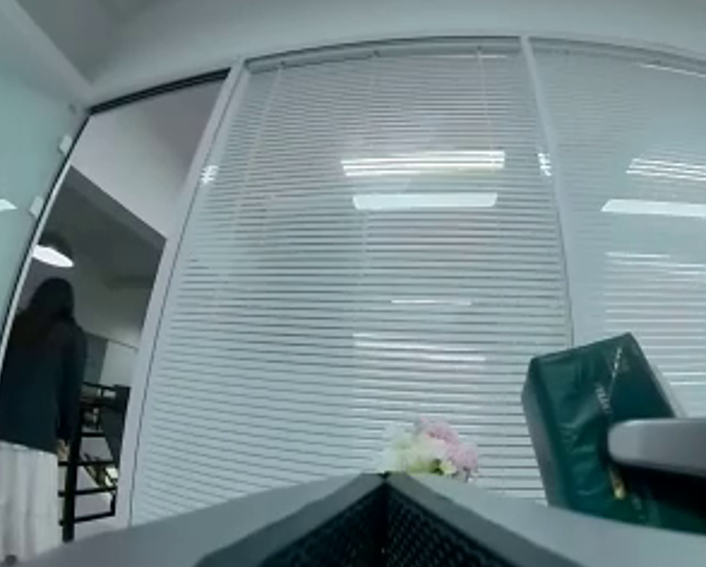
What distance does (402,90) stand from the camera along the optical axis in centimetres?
117.5

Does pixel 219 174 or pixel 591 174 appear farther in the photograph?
pixel 219 174

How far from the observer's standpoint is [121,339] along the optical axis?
307.9 centimetres

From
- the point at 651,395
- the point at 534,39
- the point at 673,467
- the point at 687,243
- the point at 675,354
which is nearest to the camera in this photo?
the point at 673,467

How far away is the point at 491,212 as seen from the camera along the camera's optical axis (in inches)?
36.58

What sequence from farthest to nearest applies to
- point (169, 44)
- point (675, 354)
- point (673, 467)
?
1. point (169, 44)
2. point (675, 354)
3. point (673, 467)

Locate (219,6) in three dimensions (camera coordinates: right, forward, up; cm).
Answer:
(-72.7, 164.5, 148.0)

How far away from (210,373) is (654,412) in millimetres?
952

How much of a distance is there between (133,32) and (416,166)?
2074mm

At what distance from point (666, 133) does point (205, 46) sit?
187.8 cm

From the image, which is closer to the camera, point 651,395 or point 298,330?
point 651,395

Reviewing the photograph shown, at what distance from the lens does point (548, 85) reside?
1.04 m

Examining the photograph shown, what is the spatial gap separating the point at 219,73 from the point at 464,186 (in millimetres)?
1156

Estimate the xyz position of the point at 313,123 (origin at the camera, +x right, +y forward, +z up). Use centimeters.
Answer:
(-13.9, 119.3, 54.6)

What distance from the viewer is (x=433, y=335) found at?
2.755 feet

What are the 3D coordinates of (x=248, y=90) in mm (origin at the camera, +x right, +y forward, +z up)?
(-422, 1348, 771)

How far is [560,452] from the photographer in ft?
0.53

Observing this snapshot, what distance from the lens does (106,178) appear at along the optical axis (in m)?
1.95

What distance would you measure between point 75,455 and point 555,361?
2655 millimetres

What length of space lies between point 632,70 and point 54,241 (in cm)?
412.2

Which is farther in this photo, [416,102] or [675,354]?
[416,102]

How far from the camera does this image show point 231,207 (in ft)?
3.66

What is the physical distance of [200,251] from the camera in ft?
3.51
